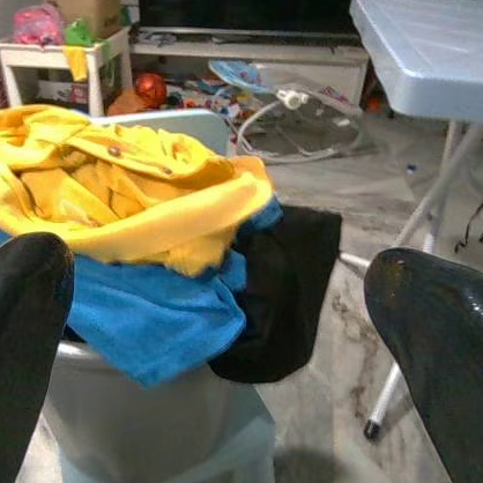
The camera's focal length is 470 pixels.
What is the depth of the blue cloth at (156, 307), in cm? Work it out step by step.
Physical size ≈ 9.3 cm
Opposite edges: (155, 266), (159, 384)
Size in the image = sqrt((159 - 155)^2 + (384 - 266)^2) = 118 px
Distance from the camera = focal length * physical size / size in the image = 470 * 9.3 / 118 = 37.0 cm
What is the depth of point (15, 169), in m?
0.420
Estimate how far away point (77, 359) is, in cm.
38.4
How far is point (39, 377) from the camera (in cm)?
8.4
